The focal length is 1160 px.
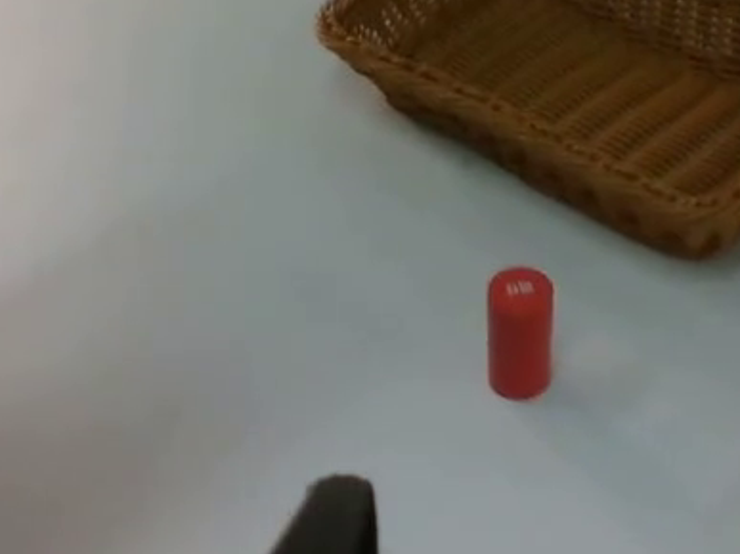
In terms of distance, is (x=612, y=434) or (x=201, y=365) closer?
(x=612, y=434)

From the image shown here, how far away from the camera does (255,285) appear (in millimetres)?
600

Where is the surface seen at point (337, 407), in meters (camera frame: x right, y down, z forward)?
(-0.015, 0.060, 0.535)

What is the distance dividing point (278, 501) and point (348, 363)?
81mm

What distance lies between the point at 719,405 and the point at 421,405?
0.133 meters

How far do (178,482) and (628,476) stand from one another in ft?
0.633

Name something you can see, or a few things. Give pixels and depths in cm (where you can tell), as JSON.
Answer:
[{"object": "basket", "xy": [448, 77]}, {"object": "cylinder", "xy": [521, 333], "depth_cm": 49.6}]

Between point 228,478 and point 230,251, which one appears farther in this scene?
point 230,251

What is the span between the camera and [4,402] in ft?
1.824

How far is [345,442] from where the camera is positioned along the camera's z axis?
0.520 metres

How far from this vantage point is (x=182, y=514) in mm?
500

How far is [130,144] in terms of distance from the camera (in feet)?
2.295

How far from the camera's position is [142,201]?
0.659 metres

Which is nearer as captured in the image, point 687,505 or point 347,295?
point 687,505

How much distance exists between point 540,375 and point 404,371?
6.6cm

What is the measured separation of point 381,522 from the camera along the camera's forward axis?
48.7 cm

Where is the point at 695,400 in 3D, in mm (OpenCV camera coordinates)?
(146, 56, 520)

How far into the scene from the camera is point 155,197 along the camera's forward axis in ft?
2.168
